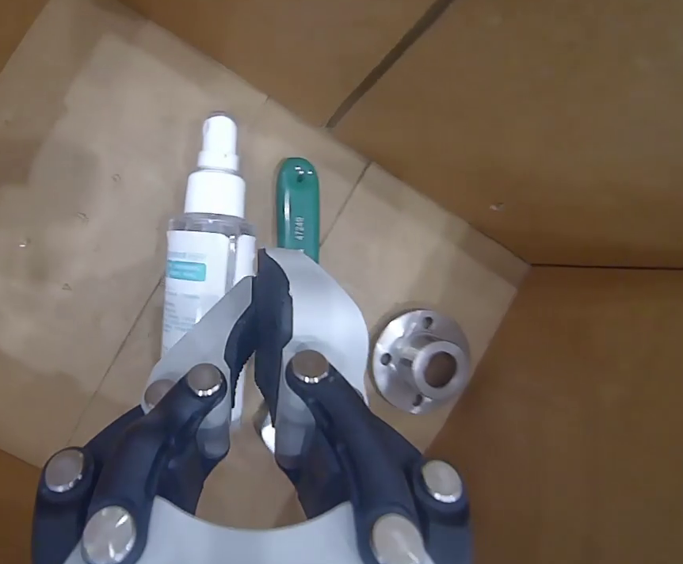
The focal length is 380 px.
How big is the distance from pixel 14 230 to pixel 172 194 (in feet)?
0.25

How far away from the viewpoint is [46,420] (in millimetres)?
160

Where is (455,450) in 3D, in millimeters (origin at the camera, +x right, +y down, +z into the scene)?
(61, 93, 223)

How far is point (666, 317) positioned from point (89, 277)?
0.840 ft

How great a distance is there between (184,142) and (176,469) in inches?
6.11

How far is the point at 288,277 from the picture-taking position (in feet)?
0.33

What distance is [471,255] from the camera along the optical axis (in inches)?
9.11

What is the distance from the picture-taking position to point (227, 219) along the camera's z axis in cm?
16.0

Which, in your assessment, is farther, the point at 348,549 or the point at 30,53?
the point at 30,53

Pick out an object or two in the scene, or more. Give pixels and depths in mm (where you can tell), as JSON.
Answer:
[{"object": "clear spray bottle", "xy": [204, 233]}, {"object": "metal flange", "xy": [424, 360], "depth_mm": 202}]

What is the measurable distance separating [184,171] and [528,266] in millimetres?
202

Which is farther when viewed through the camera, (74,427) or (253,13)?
(74,427)

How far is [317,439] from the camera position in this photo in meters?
0.08

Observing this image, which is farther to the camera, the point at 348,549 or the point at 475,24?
the point at 475,24

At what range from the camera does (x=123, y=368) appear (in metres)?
0.17

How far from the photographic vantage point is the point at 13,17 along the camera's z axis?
5.46 inches

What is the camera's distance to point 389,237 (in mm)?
214

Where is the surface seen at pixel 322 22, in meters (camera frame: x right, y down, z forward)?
(-0.007, -0.095, 0.137)
